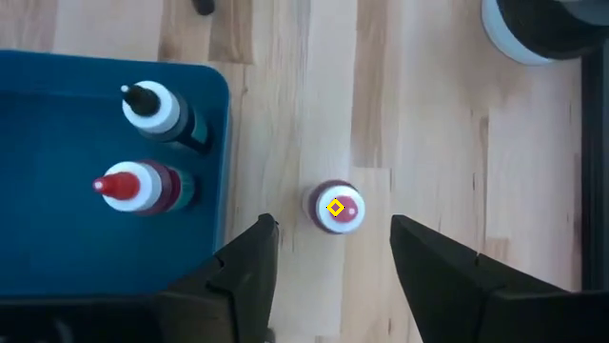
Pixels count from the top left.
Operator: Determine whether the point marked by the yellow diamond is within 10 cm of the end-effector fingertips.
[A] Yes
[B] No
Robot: A
